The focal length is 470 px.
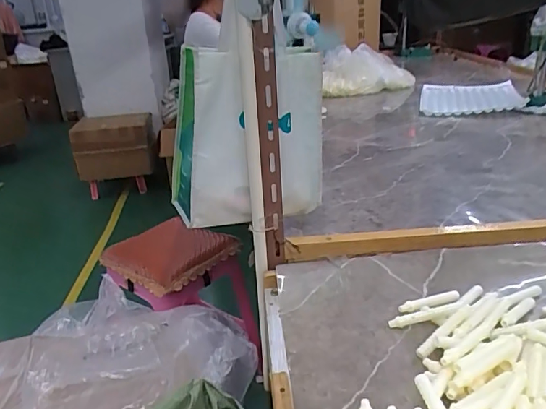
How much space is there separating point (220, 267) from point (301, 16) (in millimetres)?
826

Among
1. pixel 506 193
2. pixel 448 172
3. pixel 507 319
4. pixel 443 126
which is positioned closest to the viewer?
pixel 507 319

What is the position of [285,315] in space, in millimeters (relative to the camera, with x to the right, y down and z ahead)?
(18, 163, 696)

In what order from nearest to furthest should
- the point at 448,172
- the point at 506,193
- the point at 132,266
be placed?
the point at 506,193 → the point at 448,172 → the point at 132,266

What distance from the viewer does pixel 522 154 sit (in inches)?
45.71

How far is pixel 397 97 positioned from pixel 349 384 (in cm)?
146.8

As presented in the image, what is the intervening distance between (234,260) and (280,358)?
2.189 feet

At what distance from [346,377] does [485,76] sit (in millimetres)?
1731

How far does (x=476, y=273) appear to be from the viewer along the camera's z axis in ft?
2.452

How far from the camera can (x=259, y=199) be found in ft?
2.436

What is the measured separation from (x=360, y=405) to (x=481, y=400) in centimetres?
12.3

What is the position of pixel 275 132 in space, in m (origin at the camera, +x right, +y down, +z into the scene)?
(0.004, -0.107, 0.702)

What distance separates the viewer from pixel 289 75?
71.2 centimetres

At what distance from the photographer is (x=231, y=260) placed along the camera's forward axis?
126.3cm

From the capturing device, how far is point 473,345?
0.577m

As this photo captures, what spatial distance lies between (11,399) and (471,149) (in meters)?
1.096

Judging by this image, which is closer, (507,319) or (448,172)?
(507,319)

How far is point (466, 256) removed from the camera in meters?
0.765

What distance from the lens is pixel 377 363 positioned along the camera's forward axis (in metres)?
0.599

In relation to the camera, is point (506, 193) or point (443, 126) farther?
point (443, 126)

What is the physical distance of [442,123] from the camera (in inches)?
55.72

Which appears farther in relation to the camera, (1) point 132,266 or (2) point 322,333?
(1) point 132,266

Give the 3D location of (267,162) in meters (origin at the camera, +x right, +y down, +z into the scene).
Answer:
(-0.009, -0.064, 0.716)
